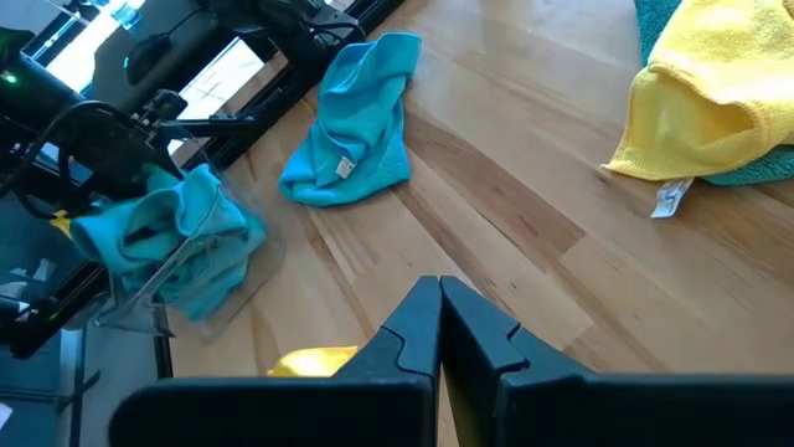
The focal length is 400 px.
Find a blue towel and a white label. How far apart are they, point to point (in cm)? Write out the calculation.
Blue towel: at (349, 162), depth ≈ 44.1 cm
White label: at (671, 193), depth ≈ 27.3 cm
Gap across the image ≈ 24.7 cm
Depth gap = 44.1 - 27.3 = 16.8 cm
Total distance = √(gap across the image² + depth gap²) = √(24.7² + 16.8²) = 29.9 cm
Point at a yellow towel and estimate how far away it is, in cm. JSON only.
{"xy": [710, 119], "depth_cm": 25.0}
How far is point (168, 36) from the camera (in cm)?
83.6
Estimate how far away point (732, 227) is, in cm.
25.2
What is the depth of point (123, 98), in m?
0.814
